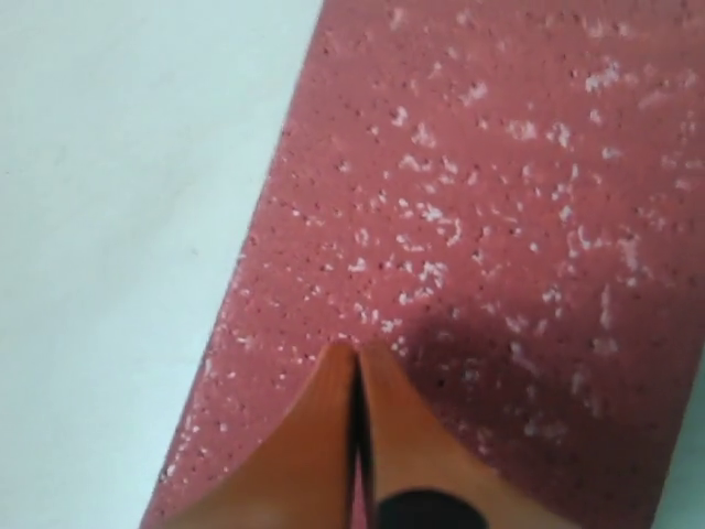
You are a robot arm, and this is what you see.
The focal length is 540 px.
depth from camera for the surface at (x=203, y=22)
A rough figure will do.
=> 0.24 metres.
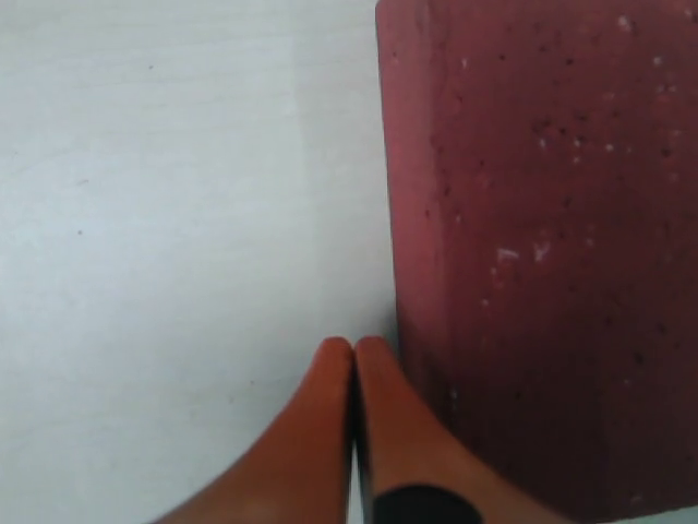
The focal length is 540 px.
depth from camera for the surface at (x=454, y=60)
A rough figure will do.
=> 0.10 metres.
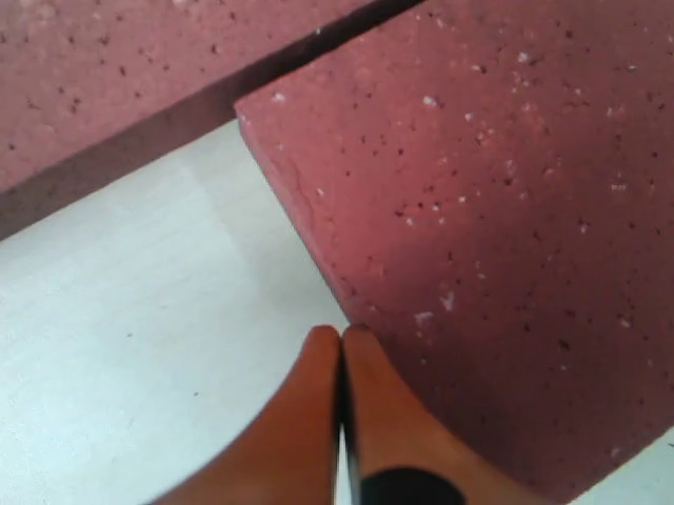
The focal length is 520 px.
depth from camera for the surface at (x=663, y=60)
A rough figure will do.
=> 0.13 metres.
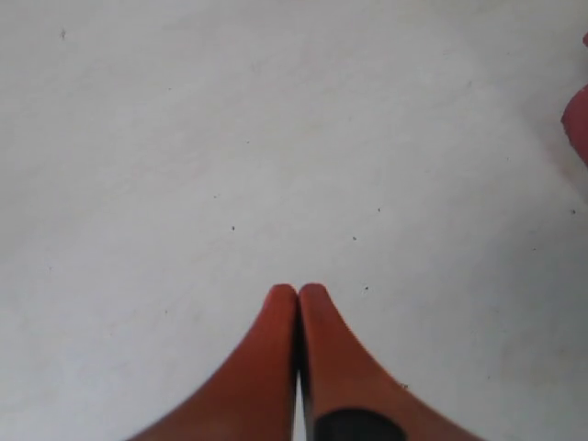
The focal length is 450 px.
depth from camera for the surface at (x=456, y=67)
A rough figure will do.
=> 0.30 metres.
